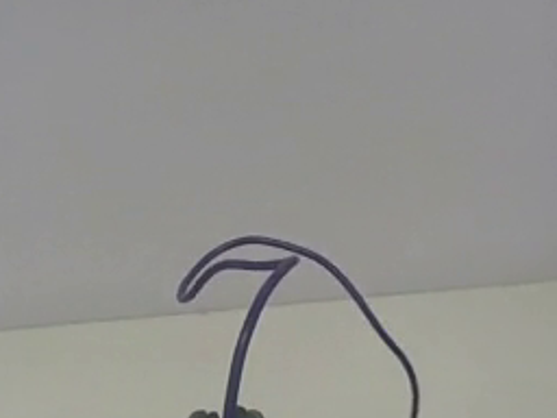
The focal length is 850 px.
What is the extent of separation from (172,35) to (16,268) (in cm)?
30.6

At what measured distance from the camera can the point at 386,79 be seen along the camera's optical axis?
682 millimetres

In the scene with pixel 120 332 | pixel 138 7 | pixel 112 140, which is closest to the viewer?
pixel 138 7

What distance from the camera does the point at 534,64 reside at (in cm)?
67.8

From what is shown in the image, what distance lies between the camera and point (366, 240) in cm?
80.8

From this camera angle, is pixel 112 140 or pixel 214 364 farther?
pixel 214 364

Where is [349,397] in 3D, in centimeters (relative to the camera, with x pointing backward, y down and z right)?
(-78.4, 17.6, 6.6)

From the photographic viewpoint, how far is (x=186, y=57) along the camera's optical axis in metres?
0.657

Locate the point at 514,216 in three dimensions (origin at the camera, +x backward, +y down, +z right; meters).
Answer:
(-0.794, 0.009, 0.215)

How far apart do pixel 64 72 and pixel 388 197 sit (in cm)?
29.8

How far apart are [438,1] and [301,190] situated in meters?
0.203

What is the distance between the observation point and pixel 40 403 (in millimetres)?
807

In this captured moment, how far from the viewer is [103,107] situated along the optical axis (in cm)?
68.5

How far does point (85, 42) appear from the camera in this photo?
64.2cm

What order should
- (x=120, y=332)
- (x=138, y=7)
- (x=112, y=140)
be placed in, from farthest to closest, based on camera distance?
(x=120, y=332) > (x=112, y=140) > (x=138, y=7)

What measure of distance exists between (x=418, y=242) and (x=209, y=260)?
0.652 feet

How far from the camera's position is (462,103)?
70.1 centimetres

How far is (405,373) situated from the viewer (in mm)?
798

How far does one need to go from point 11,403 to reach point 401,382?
0.381 m

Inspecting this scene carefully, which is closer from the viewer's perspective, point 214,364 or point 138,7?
point 138,7

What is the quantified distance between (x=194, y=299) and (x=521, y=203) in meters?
0.328

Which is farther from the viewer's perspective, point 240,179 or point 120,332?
point 120,332

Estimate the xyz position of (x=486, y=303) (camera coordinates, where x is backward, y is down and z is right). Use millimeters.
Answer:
(-850, 95, 206)
